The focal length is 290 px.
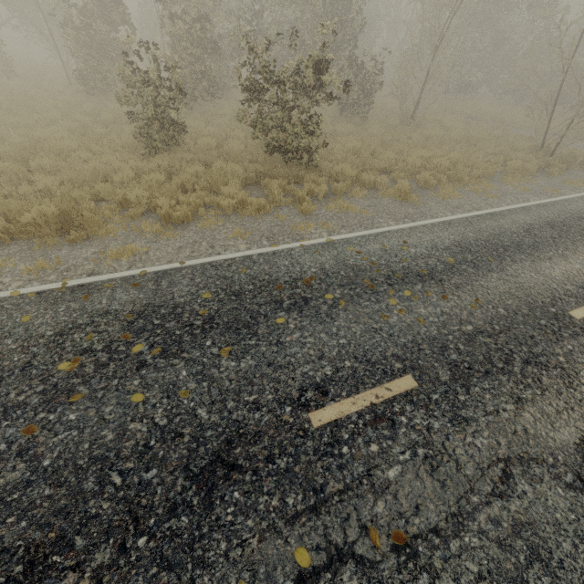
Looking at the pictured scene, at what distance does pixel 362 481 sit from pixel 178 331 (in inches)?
117

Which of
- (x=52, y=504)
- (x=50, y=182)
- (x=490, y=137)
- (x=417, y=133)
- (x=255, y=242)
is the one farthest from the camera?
(x=490, y=137)

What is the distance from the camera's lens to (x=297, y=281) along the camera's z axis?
17.3 feet

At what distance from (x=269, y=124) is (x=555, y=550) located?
9.77 m

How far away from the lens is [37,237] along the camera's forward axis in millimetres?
6105

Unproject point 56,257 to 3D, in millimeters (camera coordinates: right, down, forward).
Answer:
(-4566, -662, 5652)

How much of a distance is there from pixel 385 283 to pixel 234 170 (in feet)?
19.6

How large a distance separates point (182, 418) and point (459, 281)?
204 inches

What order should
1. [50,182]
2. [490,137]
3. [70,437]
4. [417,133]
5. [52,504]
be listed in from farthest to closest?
[490,137] → [417,133] → [50,182] → [70,437] → [52,504]

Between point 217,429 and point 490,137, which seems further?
point 490,137

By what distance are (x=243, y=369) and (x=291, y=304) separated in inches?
55.9

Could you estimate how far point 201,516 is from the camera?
8.59 feet

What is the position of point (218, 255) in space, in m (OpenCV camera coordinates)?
(-1.46, -0.72, 5.81)

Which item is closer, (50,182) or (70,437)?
(70,437)

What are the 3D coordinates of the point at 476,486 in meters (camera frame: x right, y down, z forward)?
(1.87, 1.97, 2.96)

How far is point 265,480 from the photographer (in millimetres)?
2859

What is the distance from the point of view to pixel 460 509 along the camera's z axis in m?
2.80

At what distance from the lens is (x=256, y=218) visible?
24.2 feet

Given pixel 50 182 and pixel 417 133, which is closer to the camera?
pixel 50 182

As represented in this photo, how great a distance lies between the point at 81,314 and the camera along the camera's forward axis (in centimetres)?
436

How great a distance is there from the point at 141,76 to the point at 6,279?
7.28 metres

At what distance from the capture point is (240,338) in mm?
4152

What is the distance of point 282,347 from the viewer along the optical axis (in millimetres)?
4086
